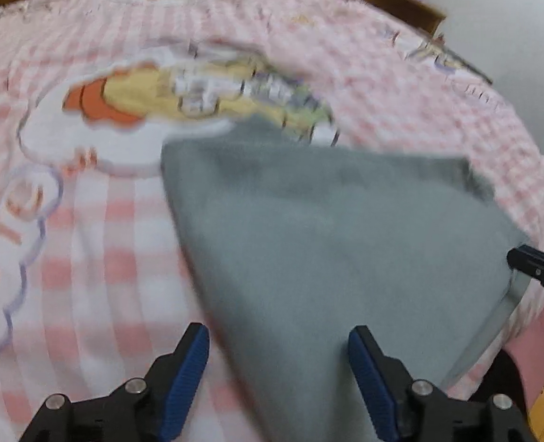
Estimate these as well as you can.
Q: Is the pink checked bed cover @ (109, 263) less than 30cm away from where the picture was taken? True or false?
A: true
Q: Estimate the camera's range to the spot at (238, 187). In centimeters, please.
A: 16.2cm.
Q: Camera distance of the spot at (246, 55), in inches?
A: Depth: 13.0in.
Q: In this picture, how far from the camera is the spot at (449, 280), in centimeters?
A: Looks like 17.6cm.
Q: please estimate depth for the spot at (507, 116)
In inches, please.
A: Roughly 18.0in.
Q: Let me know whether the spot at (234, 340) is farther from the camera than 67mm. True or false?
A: true
